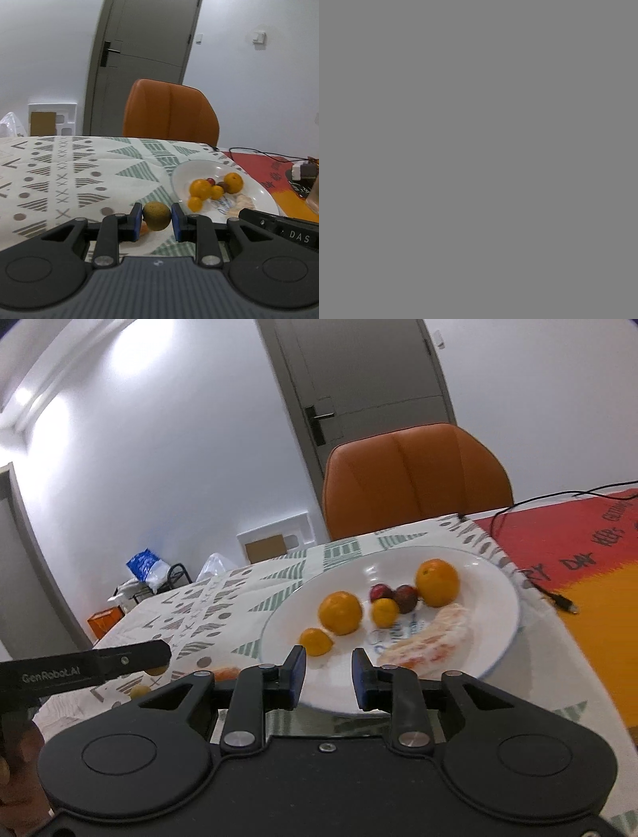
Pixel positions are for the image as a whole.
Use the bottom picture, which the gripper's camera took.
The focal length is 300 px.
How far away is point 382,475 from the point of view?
27.04 inches

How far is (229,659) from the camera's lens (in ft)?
0.929

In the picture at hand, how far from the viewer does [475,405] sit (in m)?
1.098

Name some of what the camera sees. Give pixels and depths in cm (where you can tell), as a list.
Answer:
- small orange (385, 612): 24.9 cm
- red-orange mat (578, 558): 25.2 cm
- yellow fruit (139, 692)

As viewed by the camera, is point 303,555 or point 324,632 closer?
point 324,632

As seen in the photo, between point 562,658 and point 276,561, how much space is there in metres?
0.442

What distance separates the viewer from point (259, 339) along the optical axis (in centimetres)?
122.3

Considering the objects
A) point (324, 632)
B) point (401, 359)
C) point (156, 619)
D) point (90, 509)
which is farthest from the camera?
point (90, 509)

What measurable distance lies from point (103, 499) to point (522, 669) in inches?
94.57

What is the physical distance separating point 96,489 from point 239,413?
48.76 inches

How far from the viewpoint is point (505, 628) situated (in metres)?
0.166

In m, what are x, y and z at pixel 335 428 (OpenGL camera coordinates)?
(0.042, 0.832, -1.463)

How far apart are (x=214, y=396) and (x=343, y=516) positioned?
136.0 cm

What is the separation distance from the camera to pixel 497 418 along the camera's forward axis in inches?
37.93

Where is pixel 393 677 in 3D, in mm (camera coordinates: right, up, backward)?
(21, -30, -90)

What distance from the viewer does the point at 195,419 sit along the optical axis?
1442mm

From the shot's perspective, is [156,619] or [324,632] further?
[156,619]

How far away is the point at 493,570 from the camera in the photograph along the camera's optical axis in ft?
0.726
